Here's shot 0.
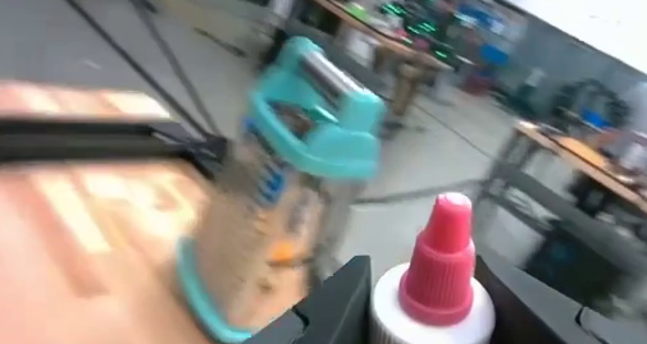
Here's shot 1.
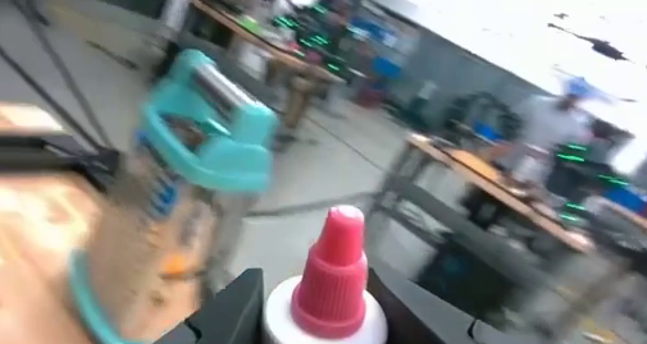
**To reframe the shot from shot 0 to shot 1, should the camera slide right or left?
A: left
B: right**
B

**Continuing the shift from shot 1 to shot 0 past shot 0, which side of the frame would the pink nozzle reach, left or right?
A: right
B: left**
A

